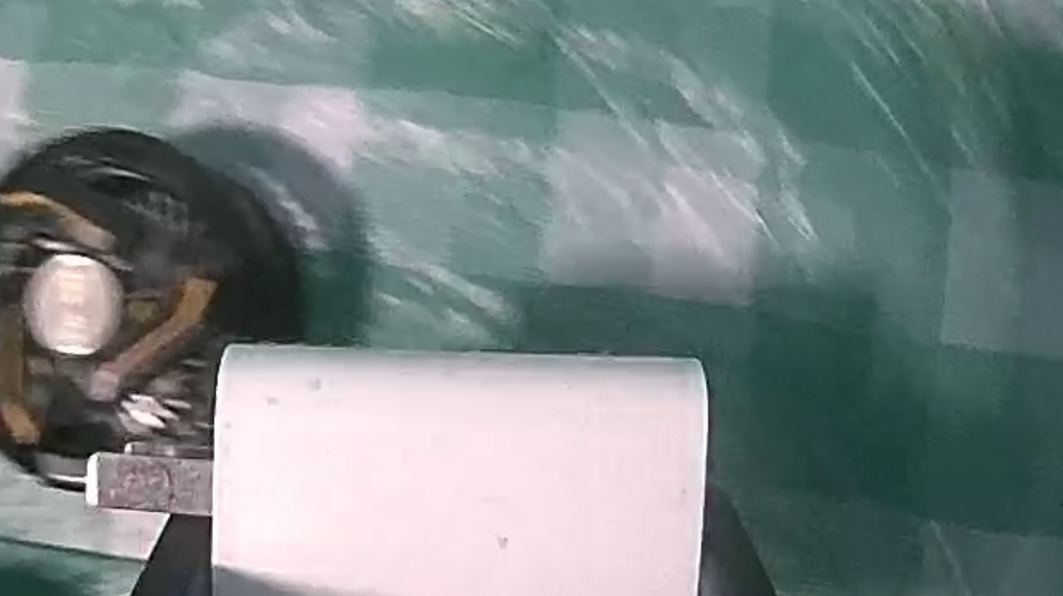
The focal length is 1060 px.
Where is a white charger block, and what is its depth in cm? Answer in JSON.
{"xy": [453, 554], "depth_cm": 9.8}
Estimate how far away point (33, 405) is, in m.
0.155
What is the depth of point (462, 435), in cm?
10.0
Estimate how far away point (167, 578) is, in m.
0.094
